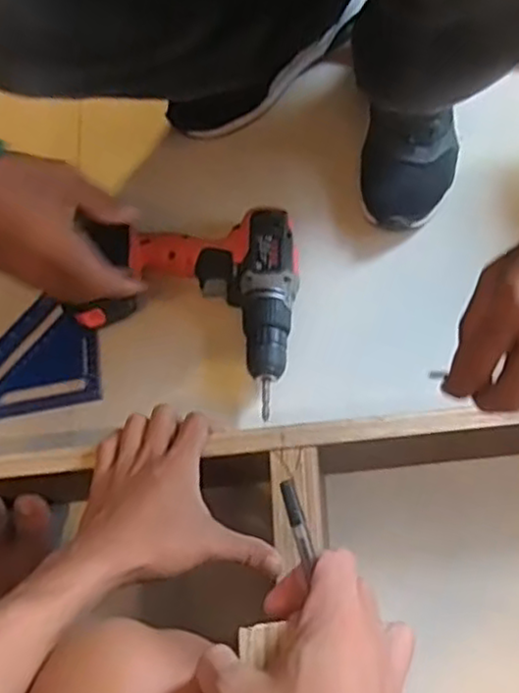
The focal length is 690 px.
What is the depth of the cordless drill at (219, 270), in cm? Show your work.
Endpoints: (66, 305), (294, 305)
Physical size ≈ 23.1 cm
Size in pixels = 294 - 66 = 228 px
Depth = focal length × physical size / size in pixels = 690 × 23.1 / 228 = 69.9 cm
